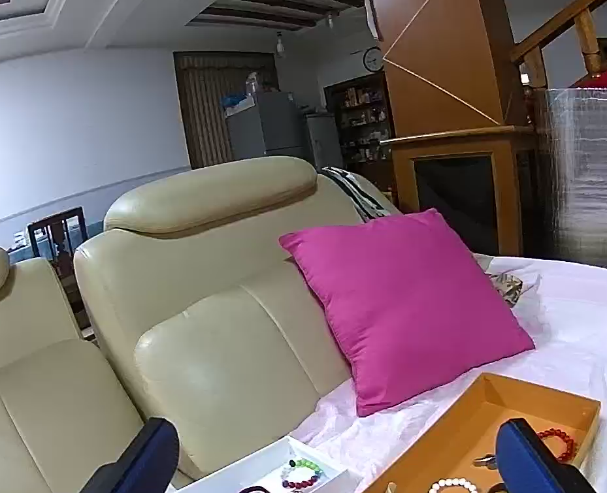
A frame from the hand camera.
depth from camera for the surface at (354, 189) Roughly 1.2 m from the viewpoint.
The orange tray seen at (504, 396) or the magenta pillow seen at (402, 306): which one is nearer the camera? That's the orange tray.
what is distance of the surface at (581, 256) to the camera Close to 1.1 m.
